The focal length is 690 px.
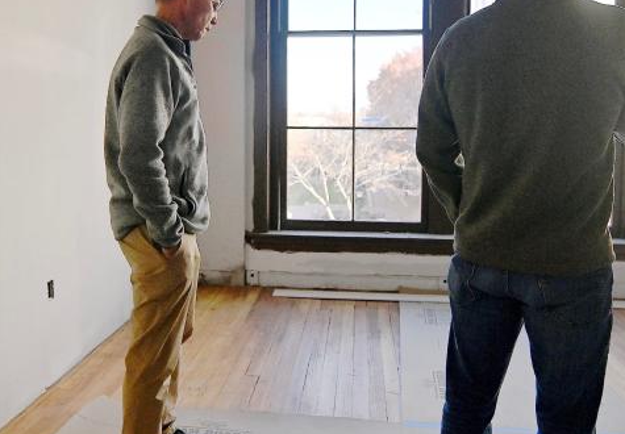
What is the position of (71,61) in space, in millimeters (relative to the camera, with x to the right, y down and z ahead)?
(-1057, -684, 2885)

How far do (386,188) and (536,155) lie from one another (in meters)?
3.09

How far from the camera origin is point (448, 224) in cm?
436

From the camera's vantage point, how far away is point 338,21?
14.2ft

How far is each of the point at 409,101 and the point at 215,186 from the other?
1.35 m

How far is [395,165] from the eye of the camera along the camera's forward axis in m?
4.44

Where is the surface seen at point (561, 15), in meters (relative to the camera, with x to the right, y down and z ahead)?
(0.47, -0.39, 1.35)

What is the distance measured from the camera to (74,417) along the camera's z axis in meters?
2.43

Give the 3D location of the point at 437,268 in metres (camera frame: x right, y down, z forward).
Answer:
(0.76, 0.31, 4.33)

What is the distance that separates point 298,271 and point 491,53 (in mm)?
3109

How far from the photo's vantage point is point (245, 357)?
3110mm

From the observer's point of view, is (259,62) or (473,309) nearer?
(473,309)

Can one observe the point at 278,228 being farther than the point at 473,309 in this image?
Yes

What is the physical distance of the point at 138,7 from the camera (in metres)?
3.70

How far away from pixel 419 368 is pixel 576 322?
5.60 ft

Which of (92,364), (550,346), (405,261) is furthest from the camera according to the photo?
(405,261)

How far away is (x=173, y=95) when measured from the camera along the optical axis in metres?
1.75

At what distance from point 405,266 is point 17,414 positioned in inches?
100.0

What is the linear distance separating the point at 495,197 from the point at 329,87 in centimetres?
308

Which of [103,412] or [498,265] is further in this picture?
[103,412]

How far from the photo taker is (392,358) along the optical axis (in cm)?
316

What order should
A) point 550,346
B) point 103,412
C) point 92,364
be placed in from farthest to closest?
point 92,364 → point 103,412 → point 550,346

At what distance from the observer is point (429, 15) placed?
14.0ft
